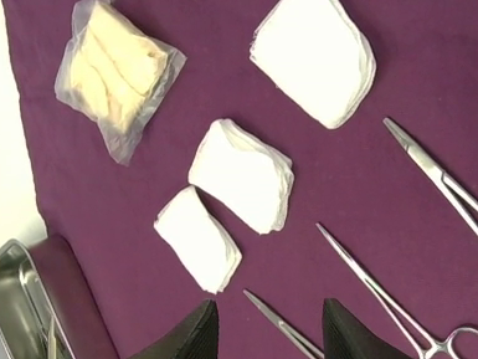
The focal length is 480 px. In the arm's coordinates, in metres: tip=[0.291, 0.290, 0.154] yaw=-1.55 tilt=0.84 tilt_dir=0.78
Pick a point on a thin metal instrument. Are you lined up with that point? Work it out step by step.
Thin metal instrument: pixel (459, 198)
Spot straight below the gripper: (433, 230)
Error right in the picture ≈ 0.012 m
Error up in the picture ≈ 0.019 m
Picture right, in the arm's axes = (cos(yaw), sin(yaw)) = (cos(-1.55), sin(-1.55)) = (0.021, -1.000)
Picture up, in the arm's axes = (-sin(yaw), cos(yaw)) = (1.000, 0.021)
Move = error right × picture right + error up × picture up = 0.012 × (0.021, -1.000) + 0.019 × (1.000, 0.021) = (0.019, -0.012) m
Goal = tip + move = (0.291, 0.290) + (0.019, -0.012) = (0.310, 0.278) m
Length of the move = √(0.019² + (-0.012)²) = 0.022 m
Lined up (within 0.02 m)? 0.022 ≥ 0.02, so no
